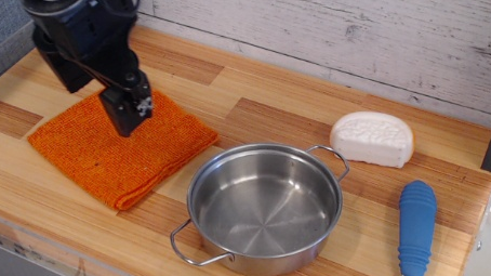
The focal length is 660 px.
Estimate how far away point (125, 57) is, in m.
0.382
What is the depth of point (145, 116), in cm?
43.4
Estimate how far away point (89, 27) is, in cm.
36.9
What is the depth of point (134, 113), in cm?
42.2
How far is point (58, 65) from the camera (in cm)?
42.9
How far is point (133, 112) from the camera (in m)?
0.404
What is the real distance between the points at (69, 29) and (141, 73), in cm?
5.2
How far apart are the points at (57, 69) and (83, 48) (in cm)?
6.3
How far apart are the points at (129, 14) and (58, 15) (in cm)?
5.5
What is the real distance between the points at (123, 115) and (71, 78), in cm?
7.1
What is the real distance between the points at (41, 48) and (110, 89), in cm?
6.1
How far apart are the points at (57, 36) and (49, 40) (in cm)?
4.3
